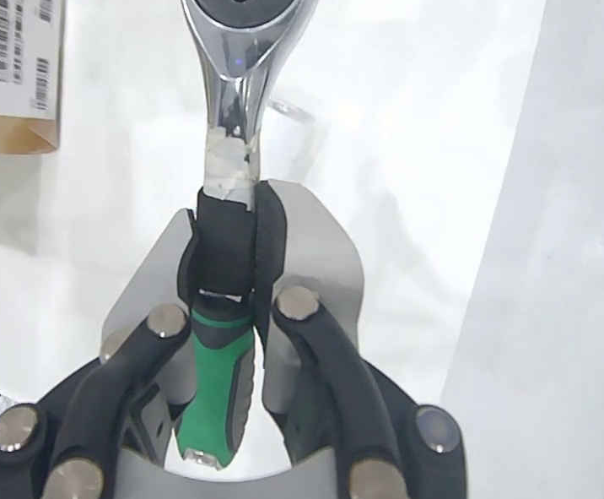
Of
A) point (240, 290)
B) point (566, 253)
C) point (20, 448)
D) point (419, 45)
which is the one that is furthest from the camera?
point (566, 253)

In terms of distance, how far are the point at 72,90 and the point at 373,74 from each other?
20.0cm

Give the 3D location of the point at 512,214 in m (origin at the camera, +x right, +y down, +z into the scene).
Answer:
(0.393, -0.061, 0.808)

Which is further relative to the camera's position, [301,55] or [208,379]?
[301,55]

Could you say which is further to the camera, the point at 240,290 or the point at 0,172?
the point at 0,172

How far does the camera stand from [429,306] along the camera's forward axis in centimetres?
23.9

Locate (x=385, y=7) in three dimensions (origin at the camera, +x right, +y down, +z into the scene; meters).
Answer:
(0.044, -0.123, 0.201)

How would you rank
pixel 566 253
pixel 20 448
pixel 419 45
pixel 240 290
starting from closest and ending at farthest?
pixel 20 448
pixel 240 290
pixel 419 45
pixel 566 253

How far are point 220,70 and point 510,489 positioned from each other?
1.092m

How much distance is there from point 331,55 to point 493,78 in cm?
8.2

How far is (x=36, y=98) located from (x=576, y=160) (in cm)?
86.3

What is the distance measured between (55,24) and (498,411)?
98.6cm

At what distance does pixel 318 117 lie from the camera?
0.734 ft

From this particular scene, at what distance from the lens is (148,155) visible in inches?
9.94

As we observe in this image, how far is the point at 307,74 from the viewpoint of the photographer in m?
0.219

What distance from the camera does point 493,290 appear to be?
2.781ft

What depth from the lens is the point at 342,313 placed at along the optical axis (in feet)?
0.311

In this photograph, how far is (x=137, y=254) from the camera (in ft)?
0.904

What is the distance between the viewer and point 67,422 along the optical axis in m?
0.065

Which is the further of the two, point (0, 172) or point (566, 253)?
point (566, 253)

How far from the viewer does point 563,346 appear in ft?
2.782

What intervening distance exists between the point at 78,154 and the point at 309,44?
0.175 m

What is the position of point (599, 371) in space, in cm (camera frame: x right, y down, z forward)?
(55.4, 23.1, 84.7)
